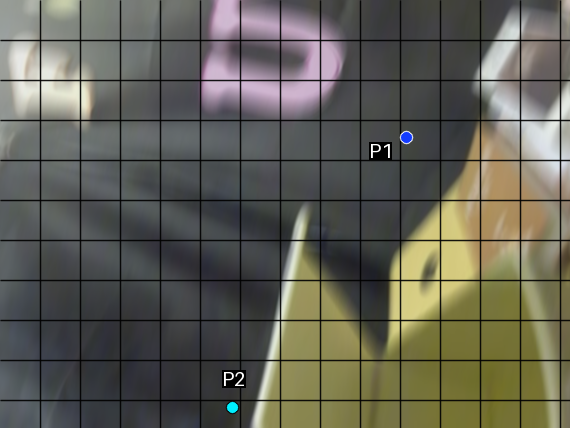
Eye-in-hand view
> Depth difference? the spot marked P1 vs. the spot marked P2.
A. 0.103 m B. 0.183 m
B
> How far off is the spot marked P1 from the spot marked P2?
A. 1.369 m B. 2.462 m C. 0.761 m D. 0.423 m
C
